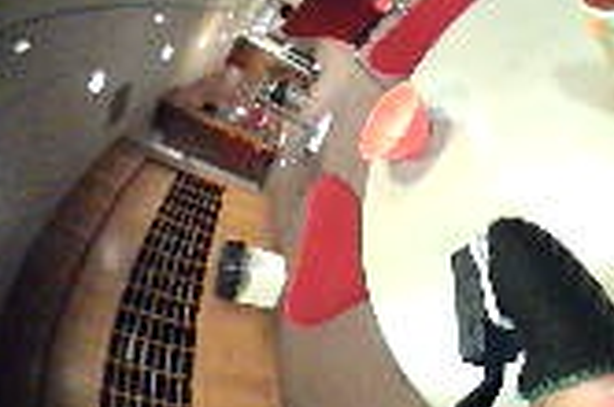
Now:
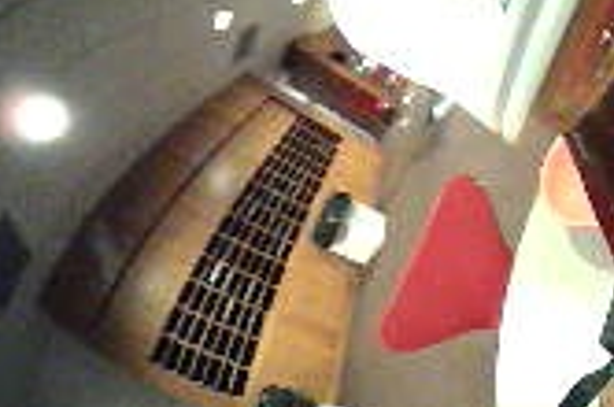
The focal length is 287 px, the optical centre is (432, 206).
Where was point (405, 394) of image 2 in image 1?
out of view
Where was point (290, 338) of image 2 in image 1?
[223, 397]
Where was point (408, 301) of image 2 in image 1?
[308, 284]
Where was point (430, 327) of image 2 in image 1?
[332, 303]
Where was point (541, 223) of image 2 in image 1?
[378, 183]
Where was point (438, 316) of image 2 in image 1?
[336, 293]
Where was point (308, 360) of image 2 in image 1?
out of view
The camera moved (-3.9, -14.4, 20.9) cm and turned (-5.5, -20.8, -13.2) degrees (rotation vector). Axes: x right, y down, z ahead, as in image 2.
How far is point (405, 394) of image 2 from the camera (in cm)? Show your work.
Same point in image 1: out of view, so can't triangulate
Depth ≈ 169.4 cm
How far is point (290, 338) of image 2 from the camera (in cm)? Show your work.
Same point in image 1: (223, 397)
Lens distortion: too large to triangulate
Depth ≈ 248.7 cm
